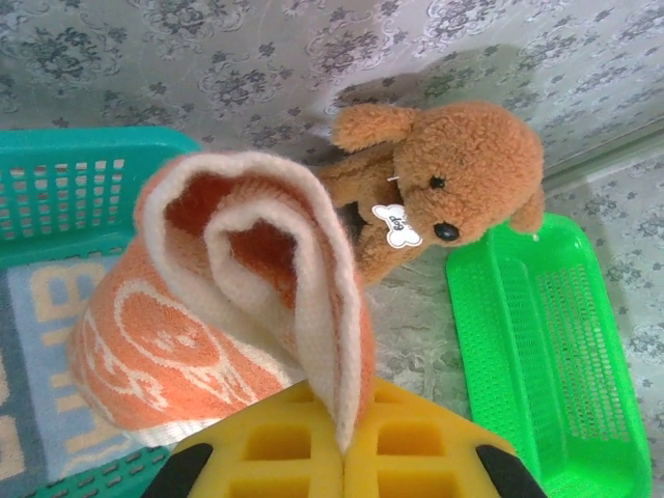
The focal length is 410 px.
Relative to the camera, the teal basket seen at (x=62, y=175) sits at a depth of 245 millimeters.
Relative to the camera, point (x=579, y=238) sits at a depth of 584 millimeters.
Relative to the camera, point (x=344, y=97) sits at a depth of 360 millimeters.
